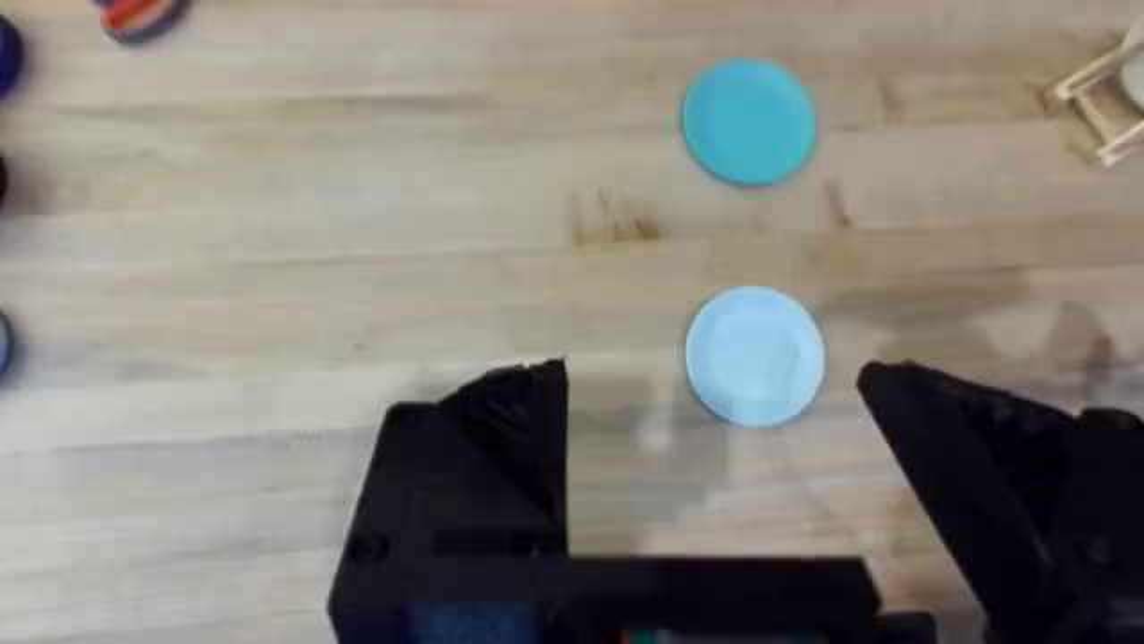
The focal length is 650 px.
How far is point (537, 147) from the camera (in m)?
0.547
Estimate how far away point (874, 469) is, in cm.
53.1
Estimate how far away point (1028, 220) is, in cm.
56.7
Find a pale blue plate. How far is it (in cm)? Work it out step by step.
Location: (757, 351)
Edges: (754, 287), (754, 426)
Span in the image = 426 - 287 = 139 px
Real span ≈ 11.4 cm
Distance = focal length * real span / span in the image = 650 * 11.4 / 139 = 53.3 cm
